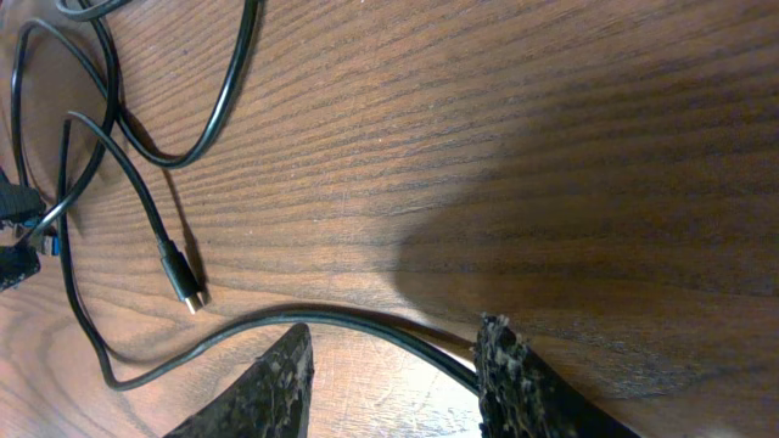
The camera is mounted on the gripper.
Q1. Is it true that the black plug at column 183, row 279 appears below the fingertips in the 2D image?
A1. No.

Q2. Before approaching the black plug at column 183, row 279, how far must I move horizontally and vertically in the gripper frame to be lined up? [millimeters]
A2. The gripper should go 87 mm to the left and 23 mm down.

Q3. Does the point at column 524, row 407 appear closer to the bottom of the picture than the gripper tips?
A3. Yes.

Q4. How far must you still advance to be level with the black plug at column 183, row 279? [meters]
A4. About 0.070 m along the axis.

